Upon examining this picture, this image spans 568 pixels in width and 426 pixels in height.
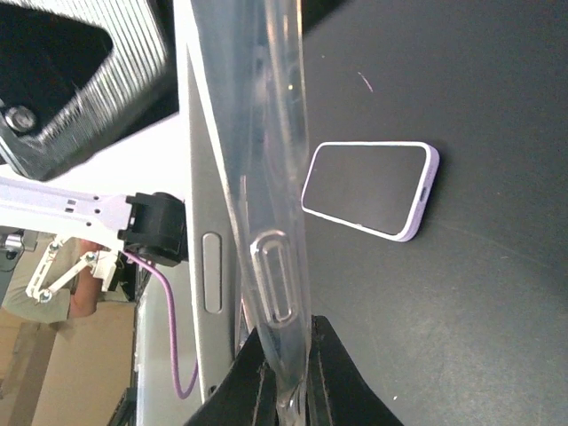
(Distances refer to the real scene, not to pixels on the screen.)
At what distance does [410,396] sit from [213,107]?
0.758 ft

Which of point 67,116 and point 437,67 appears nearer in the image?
point 67,116

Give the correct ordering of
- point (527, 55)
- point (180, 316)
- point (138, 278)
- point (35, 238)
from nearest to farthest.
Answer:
1. point (527, 55)
2. point (180, 316)
3. point (35, 238)
4. point (138, 278)

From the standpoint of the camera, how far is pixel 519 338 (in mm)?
181

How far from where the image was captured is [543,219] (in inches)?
7.32

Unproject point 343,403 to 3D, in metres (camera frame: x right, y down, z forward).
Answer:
(0.010, 0.029, 0.054)

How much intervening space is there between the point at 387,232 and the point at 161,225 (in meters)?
0.296

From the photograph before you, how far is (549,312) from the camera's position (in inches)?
6.81

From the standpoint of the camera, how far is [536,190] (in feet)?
0.632

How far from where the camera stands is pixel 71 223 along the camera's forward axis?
16.26 inches

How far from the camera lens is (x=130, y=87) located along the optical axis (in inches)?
3.31

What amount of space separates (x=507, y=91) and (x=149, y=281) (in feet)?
2.983

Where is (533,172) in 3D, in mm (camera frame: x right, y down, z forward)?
(145, -24, 196)

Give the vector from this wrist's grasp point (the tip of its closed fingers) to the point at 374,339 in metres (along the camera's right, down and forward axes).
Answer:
(0.068, 0.061, 0.165)

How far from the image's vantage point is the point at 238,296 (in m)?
0.093

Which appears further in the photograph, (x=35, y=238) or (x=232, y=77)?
(x=35, y=238)

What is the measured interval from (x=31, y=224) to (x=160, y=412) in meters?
0.407

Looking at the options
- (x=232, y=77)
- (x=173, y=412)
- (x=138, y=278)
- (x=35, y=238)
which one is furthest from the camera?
(x=138, y=278)

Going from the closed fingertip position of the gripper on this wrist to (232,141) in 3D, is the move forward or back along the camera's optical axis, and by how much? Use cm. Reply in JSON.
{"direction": "back", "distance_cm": 2.5}

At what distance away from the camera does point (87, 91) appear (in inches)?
3.55

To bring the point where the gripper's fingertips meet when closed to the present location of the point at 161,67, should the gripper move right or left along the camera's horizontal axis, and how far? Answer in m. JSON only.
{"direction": "left", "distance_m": 0.029}

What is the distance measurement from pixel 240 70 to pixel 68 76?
66 mm

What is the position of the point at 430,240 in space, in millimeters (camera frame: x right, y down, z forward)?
(105, 19, 242)

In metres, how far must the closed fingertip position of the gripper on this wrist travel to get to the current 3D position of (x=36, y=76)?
0.103

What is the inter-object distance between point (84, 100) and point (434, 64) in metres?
0.274

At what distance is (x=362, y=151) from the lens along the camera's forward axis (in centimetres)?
31.1

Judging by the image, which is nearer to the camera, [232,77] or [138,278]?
[232,77]
